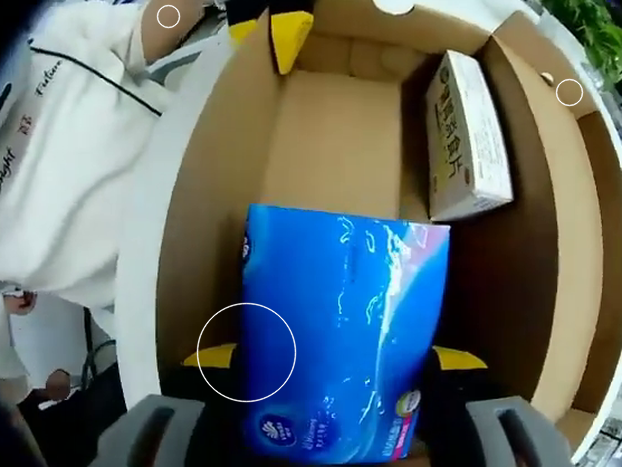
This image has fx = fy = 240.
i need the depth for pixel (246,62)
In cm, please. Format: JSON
{"answer_cm": 9.6}

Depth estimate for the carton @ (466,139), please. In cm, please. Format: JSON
{"answer_cm": 9.8}

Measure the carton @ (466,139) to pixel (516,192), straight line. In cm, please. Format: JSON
{"answer_cm": 4.0}

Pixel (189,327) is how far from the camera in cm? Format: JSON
{"answer_cm": 8.5}

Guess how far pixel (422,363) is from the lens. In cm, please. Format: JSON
{"answer_cm": 8.6}

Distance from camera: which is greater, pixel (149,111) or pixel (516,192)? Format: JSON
{"answer": "pixel (149,111)"}

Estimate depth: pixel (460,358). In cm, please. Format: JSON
{"answer_cm": 7.8}

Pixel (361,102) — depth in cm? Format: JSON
{"answer_cm": 17.2}

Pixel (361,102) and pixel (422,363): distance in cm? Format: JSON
{"answer_cm": 19.0}

